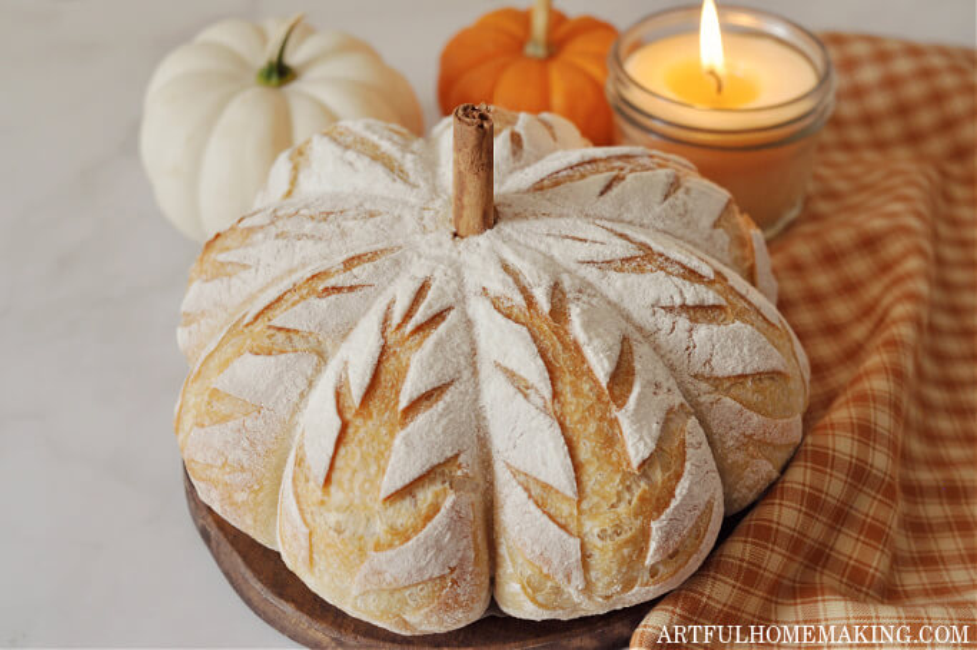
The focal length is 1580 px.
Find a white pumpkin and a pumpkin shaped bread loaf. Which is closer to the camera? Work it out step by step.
White pumpkin: at (255, 110), depth ≈ 67.9 cm
Pumpkin shaped bread loaf: at (485, 375), depth ≈ 51.9 cm
Depths: 51.9 < 67.9
Closer: pumpkin shaped bread loaf
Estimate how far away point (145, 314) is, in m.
0.701
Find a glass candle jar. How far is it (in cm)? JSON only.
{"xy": [730, 132], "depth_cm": 66.4}
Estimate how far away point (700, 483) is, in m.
0.522
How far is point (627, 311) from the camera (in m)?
0.537
